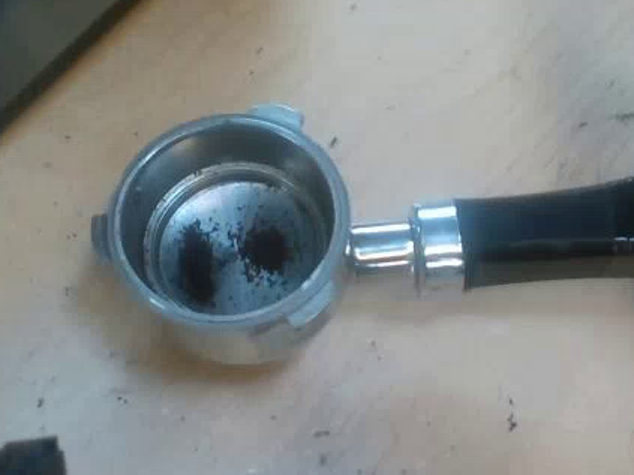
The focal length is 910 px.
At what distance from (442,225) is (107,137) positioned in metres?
0.11

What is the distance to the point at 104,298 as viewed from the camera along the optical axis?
0.844ft

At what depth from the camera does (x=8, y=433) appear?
23.5 centimetres

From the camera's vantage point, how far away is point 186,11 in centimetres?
31.1

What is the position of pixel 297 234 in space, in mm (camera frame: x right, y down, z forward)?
(-5, -1, 255)

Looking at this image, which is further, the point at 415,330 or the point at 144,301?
the point at 415,330

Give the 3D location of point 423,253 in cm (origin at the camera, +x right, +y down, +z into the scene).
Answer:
(2.9, 0.5, 24.9)

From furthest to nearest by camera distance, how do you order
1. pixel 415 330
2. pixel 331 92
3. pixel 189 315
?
1. pixel 331 92
2. pixel 415 330
3. pixel 189 315

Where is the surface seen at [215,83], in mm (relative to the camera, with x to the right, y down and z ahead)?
(-33, -50, 300)

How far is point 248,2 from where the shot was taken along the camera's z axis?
1.044 feet

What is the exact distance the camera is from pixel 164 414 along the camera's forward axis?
0.802 ft

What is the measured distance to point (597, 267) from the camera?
0.25 meters

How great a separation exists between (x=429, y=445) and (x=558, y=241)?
2.63 inches

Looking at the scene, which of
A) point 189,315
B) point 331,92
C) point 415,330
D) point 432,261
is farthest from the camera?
point 331,92

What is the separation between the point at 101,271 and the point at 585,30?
0.648 feet

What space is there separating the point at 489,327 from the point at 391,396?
3.9 cm

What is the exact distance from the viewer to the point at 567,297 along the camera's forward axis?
28.3cm

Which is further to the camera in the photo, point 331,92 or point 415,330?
point 331,92

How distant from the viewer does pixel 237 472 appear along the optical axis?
0.24m

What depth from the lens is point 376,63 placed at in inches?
12.41

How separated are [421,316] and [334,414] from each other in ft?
0.14

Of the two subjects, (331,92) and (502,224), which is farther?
(331,92)

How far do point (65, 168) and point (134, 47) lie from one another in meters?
0.05
